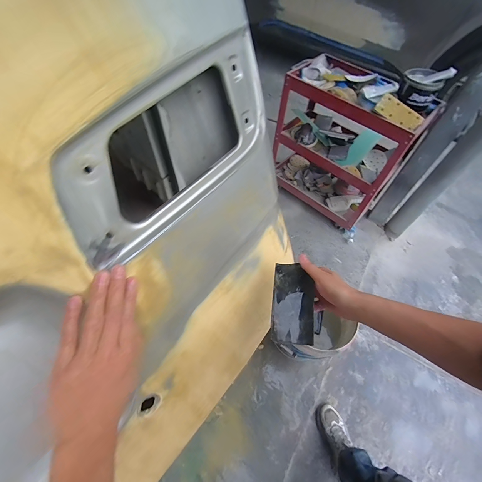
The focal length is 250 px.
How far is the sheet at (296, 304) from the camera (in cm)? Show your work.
Edge pixels: (295, 263), (291, 344)
Physical size ≈ 14.7 cm
Size in the image = √((295 − 291)² + (344 − 263)²) = 81 px
Distance from the camera = focal length × physical size / size in the image = 250 × 14.7 / 81 = 45.4 cm
